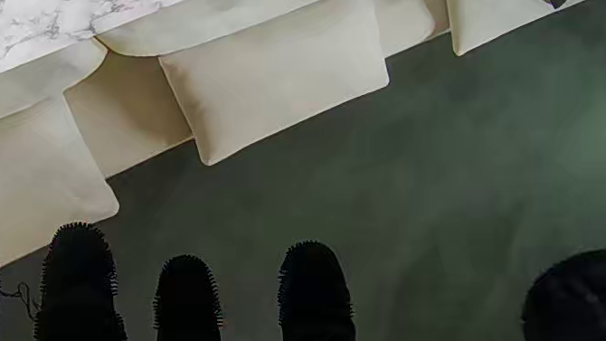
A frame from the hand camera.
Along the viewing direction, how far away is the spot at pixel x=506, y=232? 33.3 inches.
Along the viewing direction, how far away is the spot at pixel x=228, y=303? 24.2 inches.
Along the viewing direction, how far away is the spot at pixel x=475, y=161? 32.5 inches.
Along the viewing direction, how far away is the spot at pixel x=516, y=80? 34.5 inches.
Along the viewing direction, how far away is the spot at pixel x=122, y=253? 21.0 inches.
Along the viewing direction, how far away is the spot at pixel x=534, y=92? 35.2 inches.
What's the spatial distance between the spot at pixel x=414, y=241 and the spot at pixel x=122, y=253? 16.7 inches.
